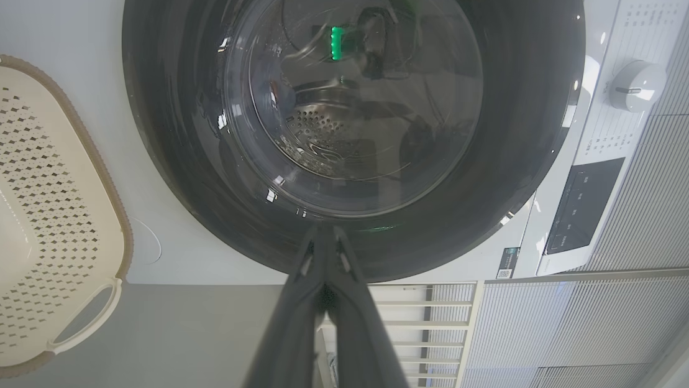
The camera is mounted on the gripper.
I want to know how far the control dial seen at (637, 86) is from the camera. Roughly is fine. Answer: 30cm.
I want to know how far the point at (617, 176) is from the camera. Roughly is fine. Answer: 38cm.
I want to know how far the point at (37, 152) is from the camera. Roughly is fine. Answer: 33cm.
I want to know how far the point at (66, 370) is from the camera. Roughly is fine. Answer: 41cm.
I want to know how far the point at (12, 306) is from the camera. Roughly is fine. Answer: 32cm.
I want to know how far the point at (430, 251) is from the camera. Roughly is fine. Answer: 38cm.
